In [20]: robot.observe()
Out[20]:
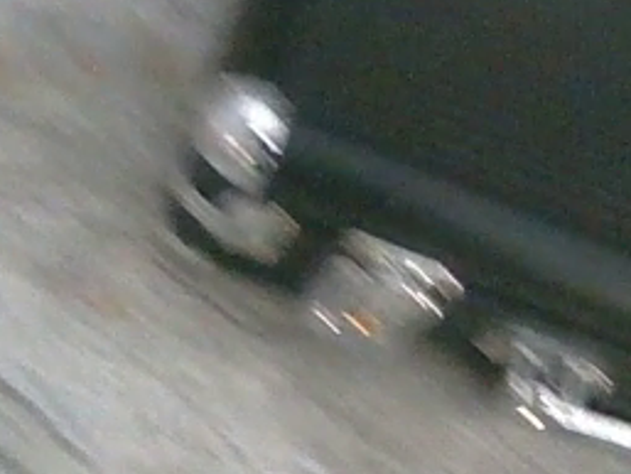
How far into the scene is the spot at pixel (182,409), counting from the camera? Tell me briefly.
24.3 centimetres, roughly.
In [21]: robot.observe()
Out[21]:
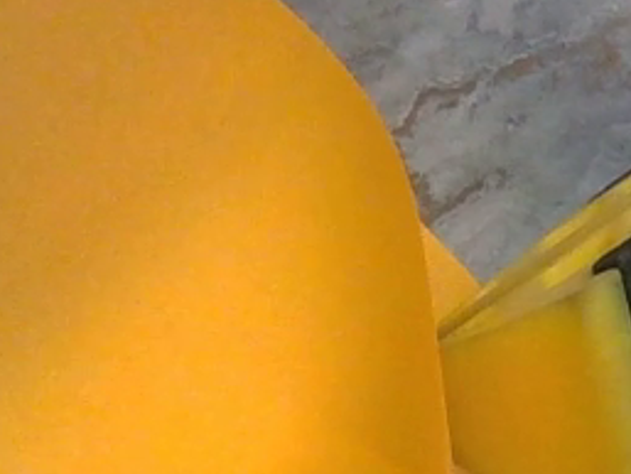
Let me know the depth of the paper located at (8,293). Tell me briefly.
Maybe 12.3 centimetres.
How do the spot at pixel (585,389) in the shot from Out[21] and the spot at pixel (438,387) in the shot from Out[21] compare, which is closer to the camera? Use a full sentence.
That would be the spot at pixel (585,389) in the shot from Out[21].
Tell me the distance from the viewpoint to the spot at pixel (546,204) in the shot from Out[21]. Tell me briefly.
Approximately 16.4 centimetres.
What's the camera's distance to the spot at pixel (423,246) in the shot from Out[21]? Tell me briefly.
It's roughly 15.1 centimetres from the lens.
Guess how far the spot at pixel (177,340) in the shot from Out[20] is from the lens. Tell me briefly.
25.0 centimetres from the camera.
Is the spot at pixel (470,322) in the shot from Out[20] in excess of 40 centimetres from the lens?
No.
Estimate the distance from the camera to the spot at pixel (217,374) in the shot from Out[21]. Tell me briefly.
Depth: 13.2 centimetres.
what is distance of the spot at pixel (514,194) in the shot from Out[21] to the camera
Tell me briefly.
It's roughly 16.1 centimetres from the lens.
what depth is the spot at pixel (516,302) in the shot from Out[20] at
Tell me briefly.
Depth: 22.4 centimetres.
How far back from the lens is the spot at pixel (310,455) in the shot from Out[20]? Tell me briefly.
It's 24.8 centimetres away.
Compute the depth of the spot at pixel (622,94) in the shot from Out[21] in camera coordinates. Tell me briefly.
It's 17.6 centimetres away.
